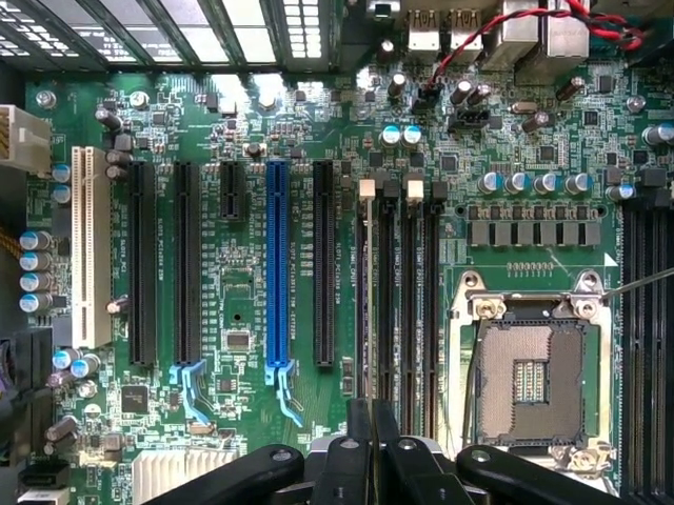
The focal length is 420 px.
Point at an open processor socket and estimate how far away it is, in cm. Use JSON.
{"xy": [527, 368], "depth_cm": 19.1}
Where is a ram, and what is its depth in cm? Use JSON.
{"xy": [363, 317], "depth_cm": 19.0}
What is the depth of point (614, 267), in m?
0.192
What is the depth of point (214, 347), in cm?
19.0
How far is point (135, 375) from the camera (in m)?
0.189
